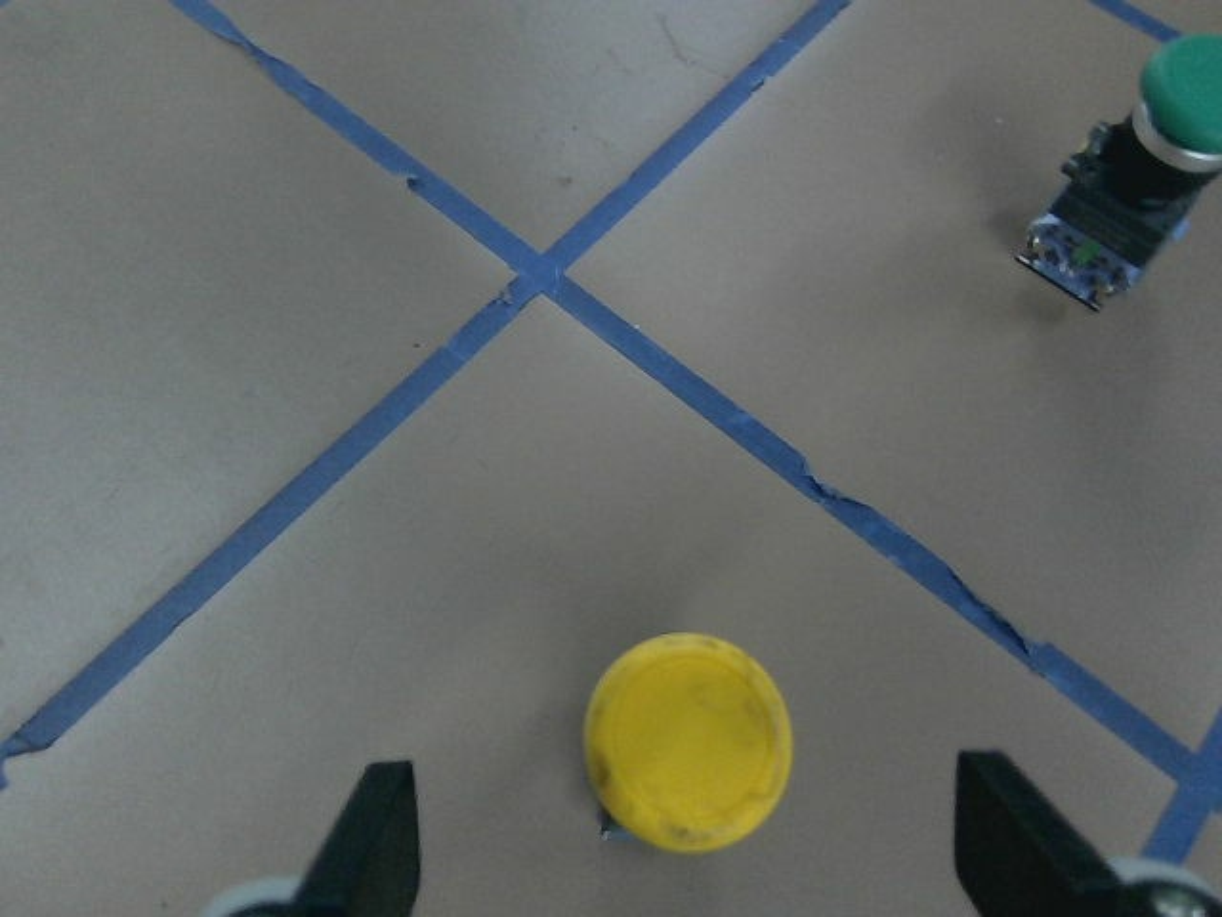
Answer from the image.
Could you estimate how far the yellow button at [690, 740] is from the camera (mm)?
Answer: 190
Determine whether the yellow button at [690, 740] is narrower than 20 mm.
Answer: No.
